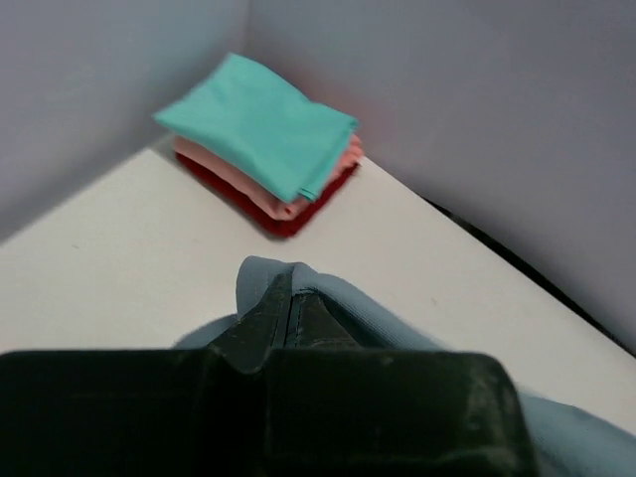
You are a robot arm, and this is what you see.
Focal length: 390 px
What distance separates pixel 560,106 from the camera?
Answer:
20.5 in
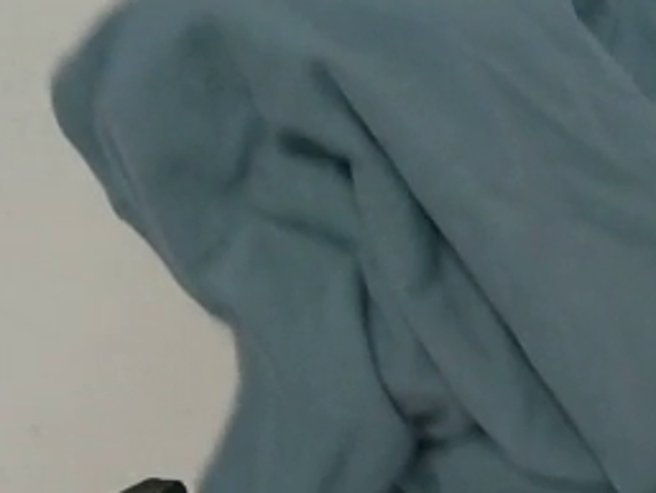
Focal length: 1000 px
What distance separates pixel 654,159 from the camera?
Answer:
11.5 in
